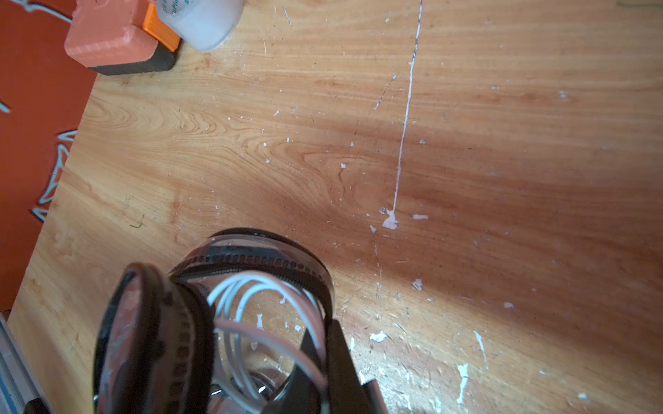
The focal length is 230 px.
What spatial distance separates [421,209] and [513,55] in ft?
0.383

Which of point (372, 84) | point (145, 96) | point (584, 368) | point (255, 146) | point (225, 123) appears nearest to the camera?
point (584, 368)

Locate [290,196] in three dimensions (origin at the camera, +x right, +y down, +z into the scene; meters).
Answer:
(-0.031, -0.004, 0.213)

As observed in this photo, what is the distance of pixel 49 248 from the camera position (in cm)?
38.6

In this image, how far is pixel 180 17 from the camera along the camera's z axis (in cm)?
26.2

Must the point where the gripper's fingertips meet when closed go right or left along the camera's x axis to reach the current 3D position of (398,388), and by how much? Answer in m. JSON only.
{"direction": "right", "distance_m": 0.049}

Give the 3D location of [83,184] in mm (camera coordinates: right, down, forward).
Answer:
(-393, -26, 377)

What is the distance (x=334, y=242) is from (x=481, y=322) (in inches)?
4.21

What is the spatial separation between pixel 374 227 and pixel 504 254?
8.1cm

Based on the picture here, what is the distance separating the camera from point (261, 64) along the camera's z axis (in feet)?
0.848

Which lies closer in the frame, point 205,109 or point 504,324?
point 504,324

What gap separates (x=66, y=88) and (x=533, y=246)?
68.8cm

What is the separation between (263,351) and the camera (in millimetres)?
197

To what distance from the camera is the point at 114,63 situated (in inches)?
13.10

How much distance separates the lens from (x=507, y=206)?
0.146 m

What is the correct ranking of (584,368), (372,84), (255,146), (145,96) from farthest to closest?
(145,96) > (255,146) > (372,84) > (584,368)

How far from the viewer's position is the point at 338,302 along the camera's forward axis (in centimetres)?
17.9

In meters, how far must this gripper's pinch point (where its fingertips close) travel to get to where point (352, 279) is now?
0.085

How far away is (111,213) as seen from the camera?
32.9cm

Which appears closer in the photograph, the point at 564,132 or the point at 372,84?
the point at 564,132

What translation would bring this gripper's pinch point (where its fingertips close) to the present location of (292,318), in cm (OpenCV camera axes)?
(-2.6, 3.9, 9.6)

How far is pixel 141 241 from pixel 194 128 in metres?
0.148

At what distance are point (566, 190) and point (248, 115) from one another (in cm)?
26.7

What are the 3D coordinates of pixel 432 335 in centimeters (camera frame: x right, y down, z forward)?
(7.0, 8.1, 15.1)

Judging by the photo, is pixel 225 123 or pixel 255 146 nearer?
pixel 255 146

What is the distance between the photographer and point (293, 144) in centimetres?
22.2

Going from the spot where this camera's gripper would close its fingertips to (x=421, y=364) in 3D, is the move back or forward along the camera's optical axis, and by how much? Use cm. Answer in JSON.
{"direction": "forward", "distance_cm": 5.5}
